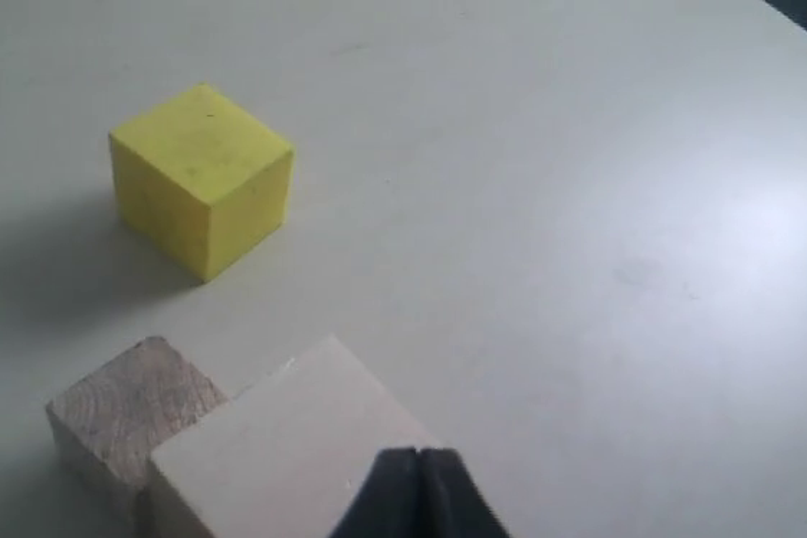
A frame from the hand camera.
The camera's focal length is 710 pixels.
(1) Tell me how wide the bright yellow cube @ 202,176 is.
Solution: ~87 millimeters.
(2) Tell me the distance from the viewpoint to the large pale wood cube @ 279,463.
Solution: ~236 millimeters.
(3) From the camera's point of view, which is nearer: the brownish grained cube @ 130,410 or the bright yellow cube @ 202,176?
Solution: The brownish grained cube.
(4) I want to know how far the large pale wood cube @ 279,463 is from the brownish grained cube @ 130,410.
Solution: ~65 millimeters.
